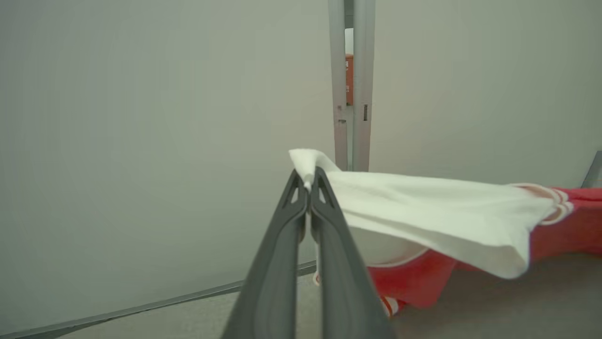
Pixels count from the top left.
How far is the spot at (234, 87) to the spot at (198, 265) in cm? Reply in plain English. The estimated distance from the spot at (198, 265) to the spot at (234, 87) is 44.8 cm.
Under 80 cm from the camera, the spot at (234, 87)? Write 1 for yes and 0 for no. 1
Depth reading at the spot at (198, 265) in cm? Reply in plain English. Along the camera's viewing axis, the spot at (198, 265) is 57.7 cm out.
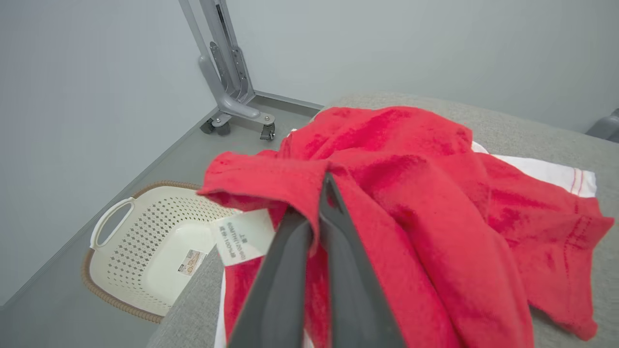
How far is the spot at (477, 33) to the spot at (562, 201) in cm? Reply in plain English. The estimated distance from the spot at (562, 201) to the spot at (477, 33) is 45.0 cm.
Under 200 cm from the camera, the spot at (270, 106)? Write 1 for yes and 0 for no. 1
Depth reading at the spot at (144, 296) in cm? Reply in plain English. Along the camera's viewing axis, the spot at (144, 296) is 49.0 cm out.
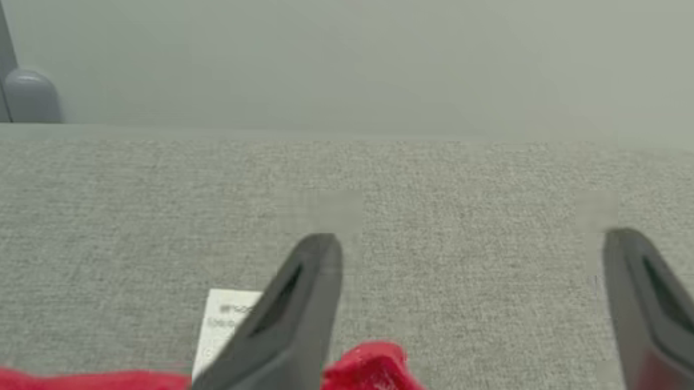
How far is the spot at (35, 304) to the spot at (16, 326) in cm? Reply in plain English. The estimated distance from the spot at (16, 326) to the spot at (35, 304) is 1.0 cm.
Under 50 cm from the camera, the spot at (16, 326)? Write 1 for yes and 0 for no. 1
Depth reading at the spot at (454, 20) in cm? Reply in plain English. Along the camera's viewing axis, the spot at (454, 20) is 58.2 cm out.
